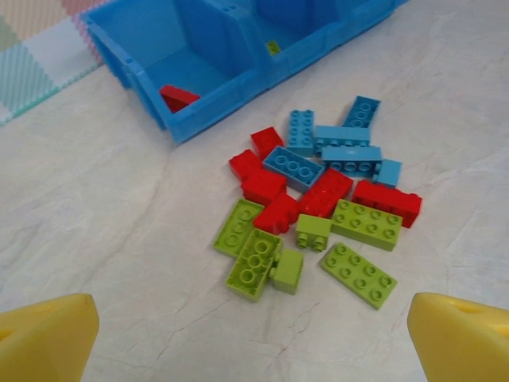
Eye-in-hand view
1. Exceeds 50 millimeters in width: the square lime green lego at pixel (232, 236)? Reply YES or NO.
NO
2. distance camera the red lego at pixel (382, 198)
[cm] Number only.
30.8
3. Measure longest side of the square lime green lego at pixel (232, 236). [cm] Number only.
6.5
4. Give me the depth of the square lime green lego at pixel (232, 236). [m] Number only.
0.331
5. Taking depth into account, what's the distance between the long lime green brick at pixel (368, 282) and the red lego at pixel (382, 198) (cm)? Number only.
8.3
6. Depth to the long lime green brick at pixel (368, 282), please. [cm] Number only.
28.6
